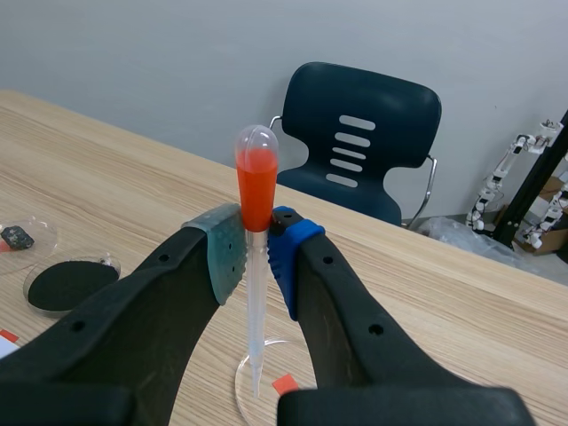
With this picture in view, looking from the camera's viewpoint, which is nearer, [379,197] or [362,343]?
[362,343]

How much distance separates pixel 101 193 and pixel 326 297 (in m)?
0.501

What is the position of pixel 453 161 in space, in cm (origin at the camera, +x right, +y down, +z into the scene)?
(71.3, -21.8, 149.8)

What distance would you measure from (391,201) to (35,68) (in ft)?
3.527

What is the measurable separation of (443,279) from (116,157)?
53.1cm

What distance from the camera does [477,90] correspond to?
1.282m

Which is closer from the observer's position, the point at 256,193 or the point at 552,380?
the point at 256,193

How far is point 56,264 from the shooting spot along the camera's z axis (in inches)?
14.90

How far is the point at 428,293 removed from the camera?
0.422 meters

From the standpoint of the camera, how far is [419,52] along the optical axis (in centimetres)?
113.4

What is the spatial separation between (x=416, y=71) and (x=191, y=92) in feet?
2.471

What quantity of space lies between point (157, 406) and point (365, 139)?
3.387 ft

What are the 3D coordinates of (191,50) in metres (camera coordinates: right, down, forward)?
(-0.276, -0.453, 0.970)

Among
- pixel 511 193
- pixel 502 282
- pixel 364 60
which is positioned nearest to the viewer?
pixel 502 282

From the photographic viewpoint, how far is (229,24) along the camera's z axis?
3.116 feet

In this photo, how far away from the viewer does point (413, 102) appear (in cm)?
93.0

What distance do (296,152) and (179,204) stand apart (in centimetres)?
79.9

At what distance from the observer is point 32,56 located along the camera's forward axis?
0.888 meters

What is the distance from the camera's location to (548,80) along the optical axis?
1.309 m

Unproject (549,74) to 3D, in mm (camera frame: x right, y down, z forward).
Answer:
(982, -517, 1291)

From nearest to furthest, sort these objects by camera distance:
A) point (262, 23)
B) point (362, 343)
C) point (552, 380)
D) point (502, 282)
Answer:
1. point (362, 343)
2. point (552, 380)
3. point (502, 282)
4. point (262, 23)

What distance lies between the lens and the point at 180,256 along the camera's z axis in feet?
0.284

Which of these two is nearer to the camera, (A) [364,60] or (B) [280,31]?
(B) [280,31]
